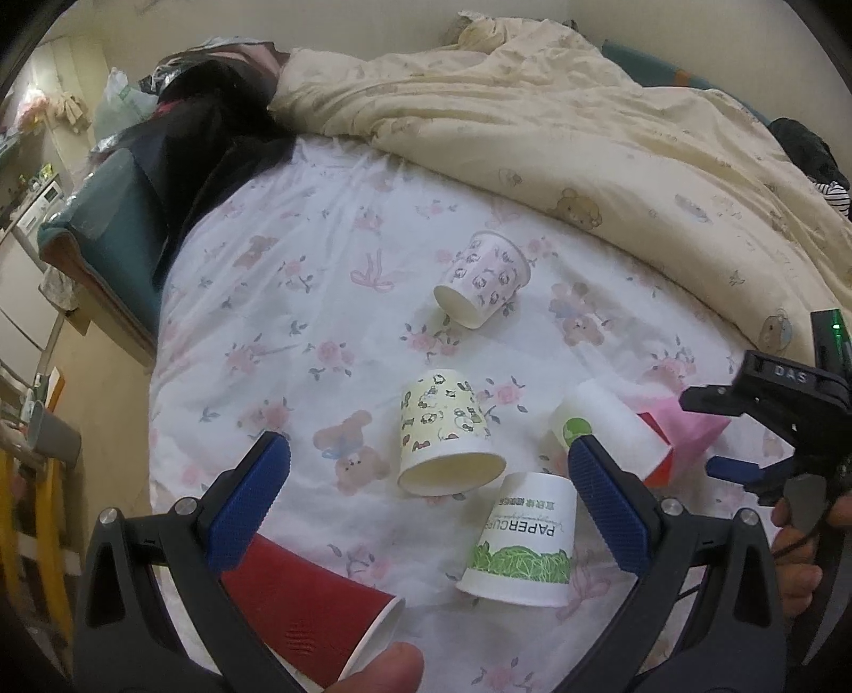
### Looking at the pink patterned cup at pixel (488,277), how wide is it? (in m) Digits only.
0.060

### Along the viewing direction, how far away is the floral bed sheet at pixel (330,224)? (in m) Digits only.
0.382

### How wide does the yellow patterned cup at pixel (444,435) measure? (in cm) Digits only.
5.8

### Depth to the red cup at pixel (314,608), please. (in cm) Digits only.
12.3

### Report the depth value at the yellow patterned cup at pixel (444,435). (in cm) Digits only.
18.3

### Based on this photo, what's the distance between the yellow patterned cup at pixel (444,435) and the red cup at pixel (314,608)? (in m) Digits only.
0.127

